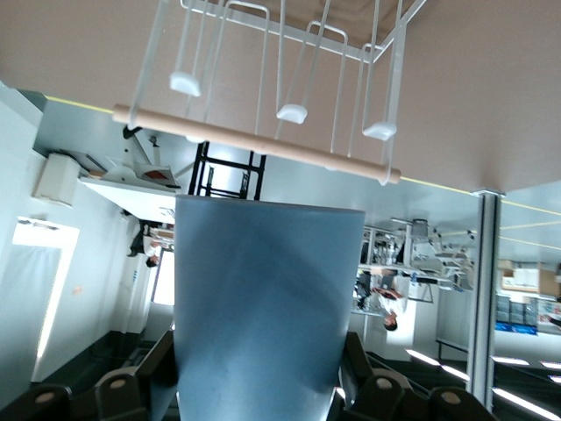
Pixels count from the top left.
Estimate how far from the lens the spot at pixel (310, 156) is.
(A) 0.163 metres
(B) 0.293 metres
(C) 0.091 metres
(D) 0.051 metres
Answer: B
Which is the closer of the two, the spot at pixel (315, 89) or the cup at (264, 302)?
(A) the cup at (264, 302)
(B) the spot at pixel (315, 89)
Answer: A
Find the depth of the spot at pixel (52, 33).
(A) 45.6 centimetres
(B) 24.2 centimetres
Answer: A
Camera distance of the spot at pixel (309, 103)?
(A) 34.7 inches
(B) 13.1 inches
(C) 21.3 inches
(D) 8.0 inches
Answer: C
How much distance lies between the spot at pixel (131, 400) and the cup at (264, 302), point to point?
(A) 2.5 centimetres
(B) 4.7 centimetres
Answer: B
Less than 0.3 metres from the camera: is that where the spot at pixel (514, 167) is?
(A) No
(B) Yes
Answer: A
